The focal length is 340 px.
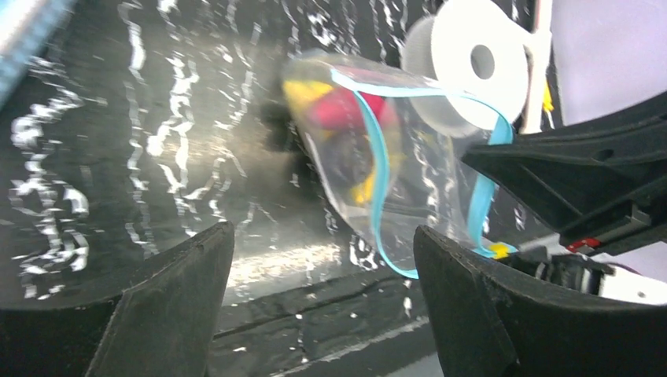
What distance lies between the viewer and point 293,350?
41.2 cm

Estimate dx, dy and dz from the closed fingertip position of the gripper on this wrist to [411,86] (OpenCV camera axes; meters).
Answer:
(0.051, -0.078, 0.046)

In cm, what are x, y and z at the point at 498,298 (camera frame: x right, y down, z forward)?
(3.9, 2.4, 7.8)

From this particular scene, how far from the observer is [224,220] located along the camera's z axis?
383 mm

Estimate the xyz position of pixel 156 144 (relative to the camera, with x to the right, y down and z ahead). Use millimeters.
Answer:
(-179, -49, 356)

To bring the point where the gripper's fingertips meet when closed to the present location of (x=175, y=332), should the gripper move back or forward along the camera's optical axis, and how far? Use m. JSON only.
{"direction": "back", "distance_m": 0.055}

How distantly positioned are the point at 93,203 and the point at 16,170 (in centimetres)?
6.5

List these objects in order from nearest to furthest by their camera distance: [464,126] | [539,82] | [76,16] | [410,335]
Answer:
[464,126], [76,16], [410,335], [539,82]

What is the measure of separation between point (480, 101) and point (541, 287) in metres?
0.156

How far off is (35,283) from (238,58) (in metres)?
0.304

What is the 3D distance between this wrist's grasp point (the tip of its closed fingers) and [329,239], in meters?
0.294

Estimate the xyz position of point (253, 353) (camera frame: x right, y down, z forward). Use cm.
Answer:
(-8.5, 18.8, 39.1)

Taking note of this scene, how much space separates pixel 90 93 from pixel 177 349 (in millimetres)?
336

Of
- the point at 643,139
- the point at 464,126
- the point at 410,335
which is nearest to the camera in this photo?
the point at 643,139

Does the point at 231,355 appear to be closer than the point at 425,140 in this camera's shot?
No

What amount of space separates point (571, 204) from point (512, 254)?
0.427 m

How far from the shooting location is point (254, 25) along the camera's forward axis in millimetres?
410

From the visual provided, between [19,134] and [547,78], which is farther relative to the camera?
[547,78]

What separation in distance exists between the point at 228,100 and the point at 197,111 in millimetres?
38

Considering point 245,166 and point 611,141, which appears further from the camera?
point 245,166

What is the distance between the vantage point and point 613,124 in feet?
0.612

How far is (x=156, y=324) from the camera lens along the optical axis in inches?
3.31

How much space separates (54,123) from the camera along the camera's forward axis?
1.042 feet

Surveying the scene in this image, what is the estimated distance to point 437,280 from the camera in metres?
0.119

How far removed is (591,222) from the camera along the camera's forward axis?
7.97 inches

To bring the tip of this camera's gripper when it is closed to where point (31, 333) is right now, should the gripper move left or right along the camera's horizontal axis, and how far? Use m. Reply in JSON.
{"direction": "left", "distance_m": 0.041}

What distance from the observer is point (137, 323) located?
7.6cm
